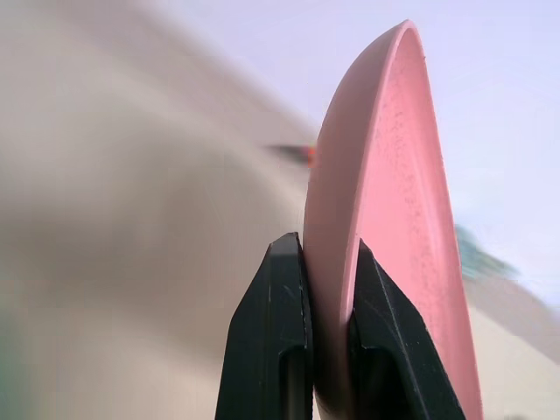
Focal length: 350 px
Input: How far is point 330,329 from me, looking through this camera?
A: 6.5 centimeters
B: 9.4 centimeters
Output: A
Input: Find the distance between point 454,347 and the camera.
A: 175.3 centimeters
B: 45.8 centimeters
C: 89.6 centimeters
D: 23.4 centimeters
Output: D
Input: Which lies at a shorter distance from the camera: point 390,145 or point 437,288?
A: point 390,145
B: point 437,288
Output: A
